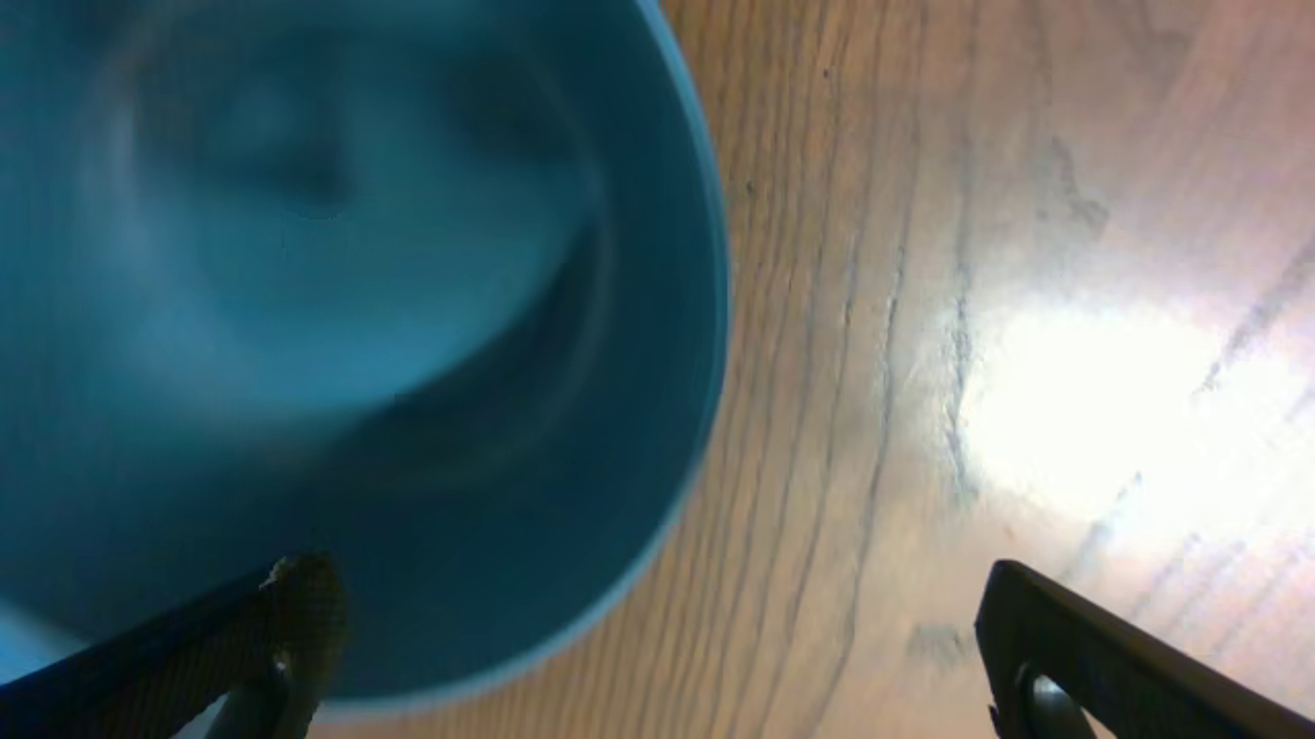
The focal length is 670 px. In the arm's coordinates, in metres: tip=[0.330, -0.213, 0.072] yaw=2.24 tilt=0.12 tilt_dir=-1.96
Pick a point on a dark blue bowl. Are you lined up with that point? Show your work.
Dark blue bowl: pixel (436, 417)
Where the gripper would land: (672, 402)
Offset right in the image ≈ -0.062 m
Offset up in the image ≈ -0.006 m
Image right, in the arm's axes = (cos(yaw), sin(yaw)) = (cos(2.24), sin(2.24)) = (-0.620, 0.784)
Image up, in the arm's axes = (-sin(yaw), cos(yaw)) = (-0.784, -0.620)
Move = offset right × image right + offset up × image up = -0.062 × (-0.620, 0.784) + (-0.006) × (-0.784, -0.620) = (0.043, -0.045) m
New position = tip + move = (0.330, -0.213) + (0.043, -0.045) = (0.373, -0.258) m
Distance to move = √(0.043² + (-0.045)²) = 0.062 m
Lined up (within 0.02 m)? 0.062 ≥ 0.02, so no
